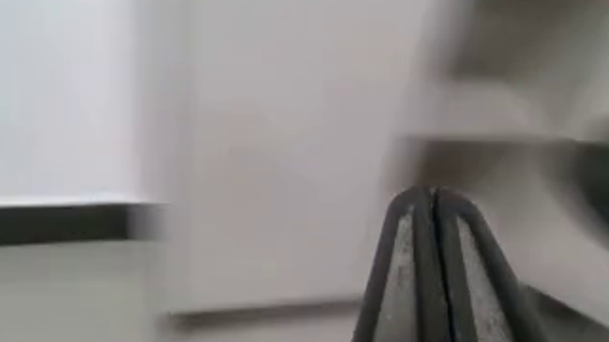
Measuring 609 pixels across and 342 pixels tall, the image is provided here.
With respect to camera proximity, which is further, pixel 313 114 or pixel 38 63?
pixel 38 63

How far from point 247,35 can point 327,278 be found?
307mm

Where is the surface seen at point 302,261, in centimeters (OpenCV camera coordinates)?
(-0.1, 9.3, 64.2)

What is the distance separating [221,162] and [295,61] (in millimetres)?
107

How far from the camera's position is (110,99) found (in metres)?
0.733

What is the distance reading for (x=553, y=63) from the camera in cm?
67.2

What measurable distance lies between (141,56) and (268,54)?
0.262 meters

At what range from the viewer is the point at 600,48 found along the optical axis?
1.911ft

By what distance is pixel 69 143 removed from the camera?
755 mm

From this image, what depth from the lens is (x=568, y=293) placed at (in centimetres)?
70.9

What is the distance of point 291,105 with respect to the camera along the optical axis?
0.508 meters

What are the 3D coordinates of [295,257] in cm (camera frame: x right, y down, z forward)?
(-0.9, 8.8, 63.3)

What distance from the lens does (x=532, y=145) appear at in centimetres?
65.8

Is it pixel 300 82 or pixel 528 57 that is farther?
pixel 528 57

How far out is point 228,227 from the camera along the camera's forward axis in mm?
578

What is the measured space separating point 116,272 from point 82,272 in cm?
4.0

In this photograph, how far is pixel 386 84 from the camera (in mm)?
517

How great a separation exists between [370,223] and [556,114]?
23.6 centimetres

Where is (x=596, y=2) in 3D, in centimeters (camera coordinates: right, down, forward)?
(29.0, -16.7, 60.4)

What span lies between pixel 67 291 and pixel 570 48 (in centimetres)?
64.8

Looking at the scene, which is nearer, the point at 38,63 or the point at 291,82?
the point at 291,82
